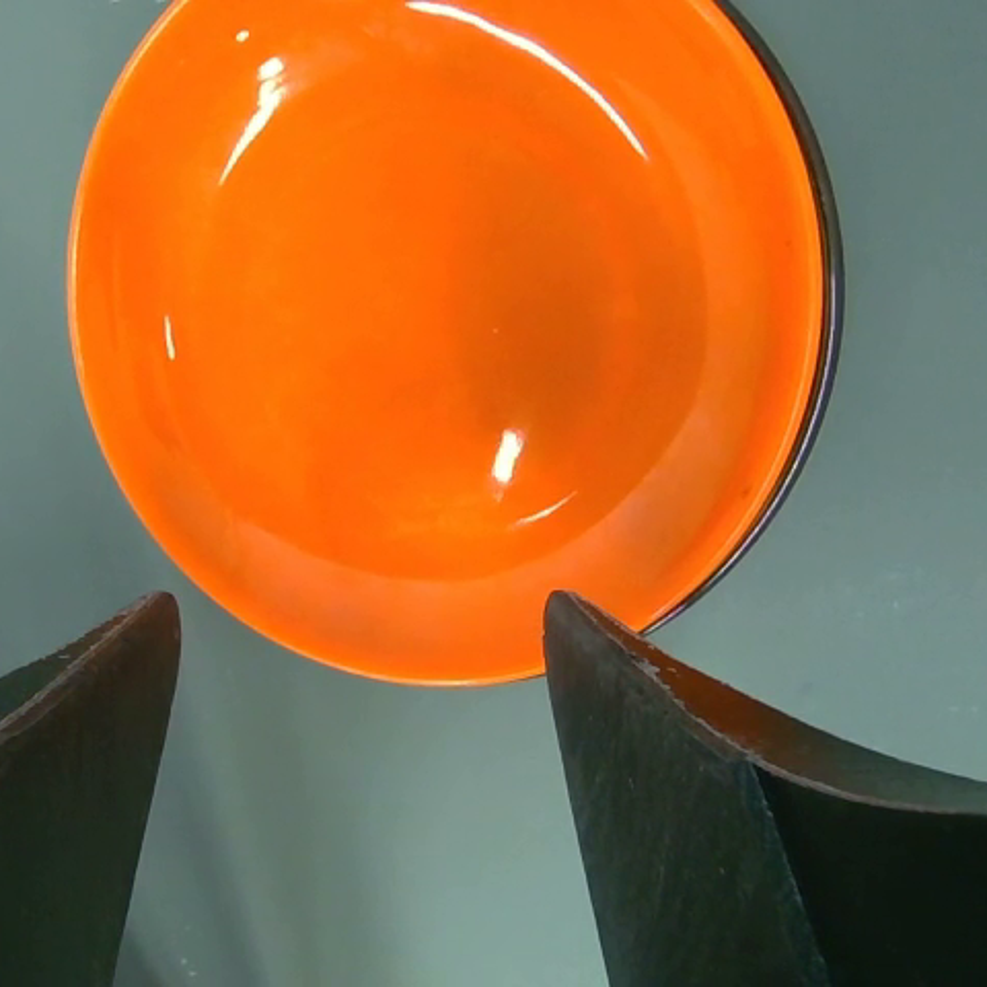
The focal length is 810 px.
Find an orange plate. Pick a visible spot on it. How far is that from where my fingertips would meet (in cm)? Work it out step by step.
Where the fingertips would meet: at (360, 610), depth ≈ 14.9 cm
Orange plate: at (451, 288), depth ≈ 17.2 cm
Forward = object depth − fingertip depth = 17.2 − 14.9 = 2.3 cm
Right of the fingertips ≈ 1.9 cm
Down from the fingertips ≈ -6.5 cm
Straight-line distance = √(forward² + right² + down²) = √(2.3² + 1.9² + (-6.5)²) = 7.2 cm
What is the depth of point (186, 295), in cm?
18.4
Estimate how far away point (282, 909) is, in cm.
24.8
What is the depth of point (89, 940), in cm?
10.1
